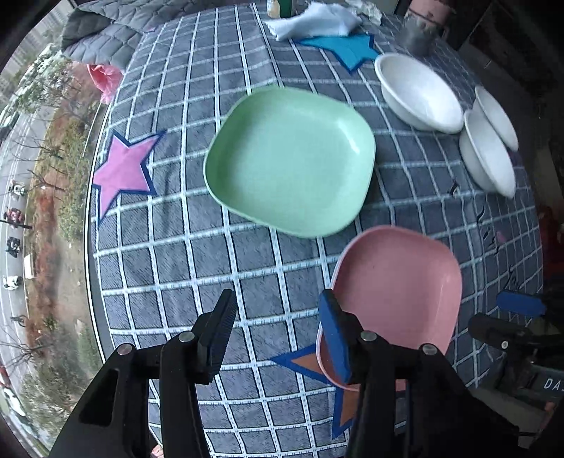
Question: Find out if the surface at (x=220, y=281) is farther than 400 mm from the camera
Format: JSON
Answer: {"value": false}

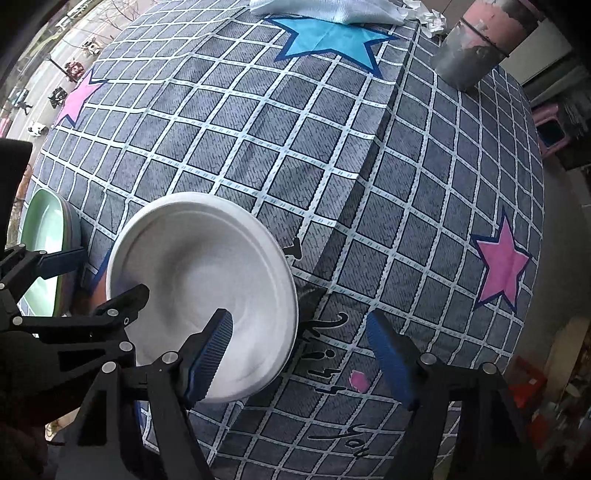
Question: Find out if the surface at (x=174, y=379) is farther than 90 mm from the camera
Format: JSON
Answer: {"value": false}

